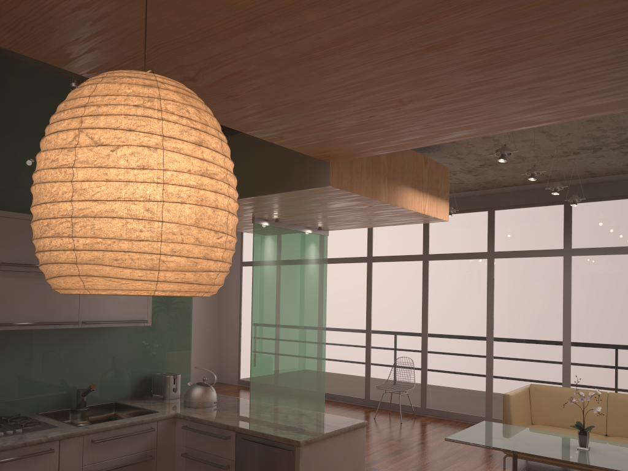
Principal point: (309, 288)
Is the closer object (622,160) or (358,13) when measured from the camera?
(358,13)

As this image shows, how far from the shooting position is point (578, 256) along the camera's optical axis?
278 inches

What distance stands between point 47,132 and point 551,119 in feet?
9.17

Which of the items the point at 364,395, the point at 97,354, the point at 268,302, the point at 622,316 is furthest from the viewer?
the point at 364,395

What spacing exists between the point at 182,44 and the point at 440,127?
1639 mm

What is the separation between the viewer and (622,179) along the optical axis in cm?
677

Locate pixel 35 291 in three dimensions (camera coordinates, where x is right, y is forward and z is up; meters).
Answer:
(-1.80, 3.54, -0.02)

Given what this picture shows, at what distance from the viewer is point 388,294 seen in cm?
880

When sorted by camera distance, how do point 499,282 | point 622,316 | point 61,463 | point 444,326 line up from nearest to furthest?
point 61,463 < point 622,316 < point 499,282 < point 444,326

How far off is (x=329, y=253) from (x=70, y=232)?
866 centimetres

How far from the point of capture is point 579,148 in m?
5.67

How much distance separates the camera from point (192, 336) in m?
10.7

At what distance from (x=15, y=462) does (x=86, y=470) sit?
47 centimetres

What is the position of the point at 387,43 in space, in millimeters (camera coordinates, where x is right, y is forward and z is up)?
(313, 2170, 982)

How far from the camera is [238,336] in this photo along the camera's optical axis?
10.9 metres

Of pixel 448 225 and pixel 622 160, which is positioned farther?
pixel 448 225

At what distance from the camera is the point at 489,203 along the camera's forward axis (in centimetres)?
776

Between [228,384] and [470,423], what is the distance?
16.5 feet

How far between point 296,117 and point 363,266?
20.1ft

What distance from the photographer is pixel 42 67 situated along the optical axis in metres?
3.92

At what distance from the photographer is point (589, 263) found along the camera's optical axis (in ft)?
22.9

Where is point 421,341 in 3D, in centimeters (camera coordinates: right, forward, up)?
(173, 840, -84)
